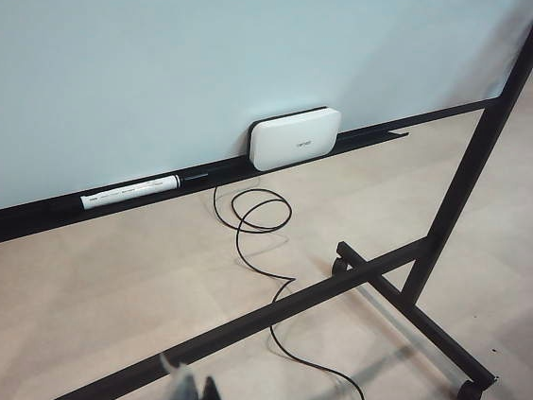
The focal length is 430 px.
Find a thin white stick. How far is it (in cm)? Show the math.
Pixel: (130, 191)
Opposite edges: (82, 203), (180, 180)
Apparent span = √((180 − 82)² + (203 − 180)²) = 101 px
True span ≈ 10.9 cm
Depth = focal length × true span ÷ apparent span = 430 × 10.9 ÷ 101 = 46.4 cm
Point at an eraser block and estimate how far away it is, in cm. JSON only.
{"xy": [296, 139], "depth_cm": 53.0}
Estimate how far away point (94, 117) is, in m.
0.415
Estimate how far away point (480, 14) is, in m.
0.614
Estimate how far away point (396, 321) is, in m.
1.222
